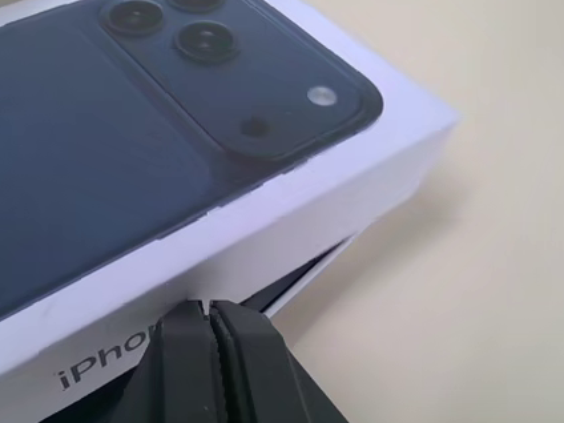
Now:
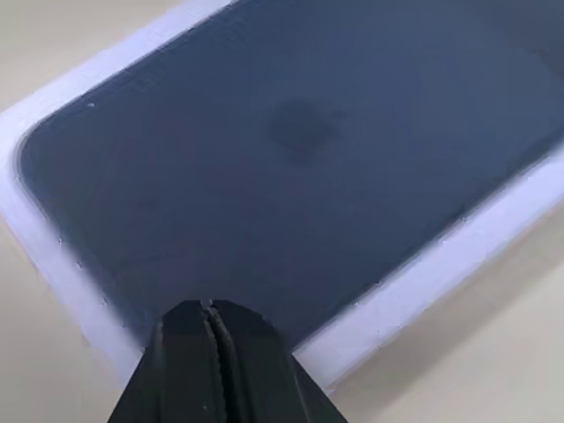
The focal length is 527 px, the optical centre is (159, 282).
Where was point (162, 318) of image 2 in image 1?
on the gripper
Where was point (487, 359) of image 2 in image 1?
out of view
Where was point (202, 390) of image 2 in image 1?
on the gripper
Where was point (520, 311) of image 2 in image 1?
out of view
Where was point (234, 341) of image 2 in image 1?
on the gripper
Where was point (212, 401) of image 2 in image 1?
on the gripper
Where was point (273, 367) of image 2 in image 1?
on the gripper
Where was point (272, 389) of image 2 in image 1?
on the gripper
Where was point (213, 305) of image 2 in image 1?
on the gripper
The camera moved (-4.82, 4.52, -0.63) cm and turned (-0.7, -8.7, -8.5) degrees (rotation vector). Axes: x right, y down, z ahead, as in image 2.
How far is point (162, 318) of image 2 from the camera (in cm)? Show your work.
Same point in image 1: it moves with the camera, so can't triangulate
Depth ≈ 8.2 cm
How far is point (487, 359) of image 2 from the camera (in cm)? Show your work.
Same point in image 1: out of view, so can't triangulate
Depth ≈ 11.4 cm
